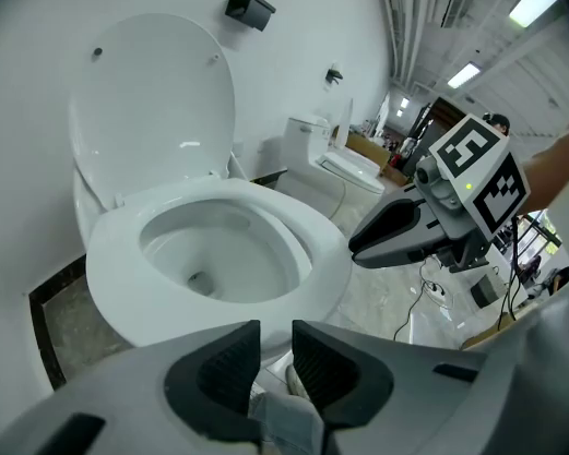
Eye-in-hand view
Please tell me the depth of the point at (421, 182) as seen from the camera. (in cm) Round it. 17
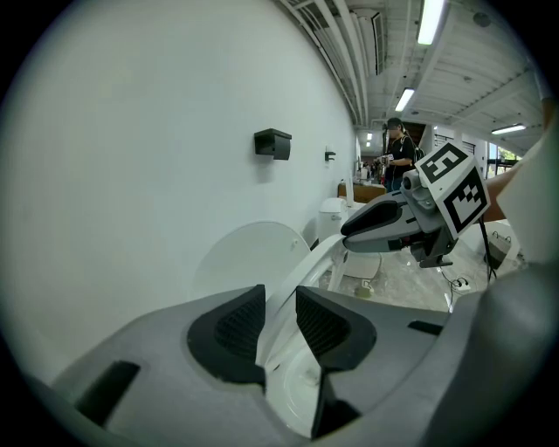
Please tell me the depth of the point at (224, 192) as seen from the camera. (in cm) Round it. 49
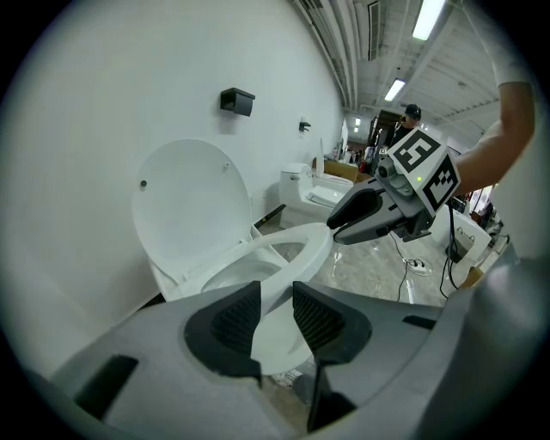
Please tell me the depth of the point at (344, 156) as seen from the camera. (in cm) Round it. 514
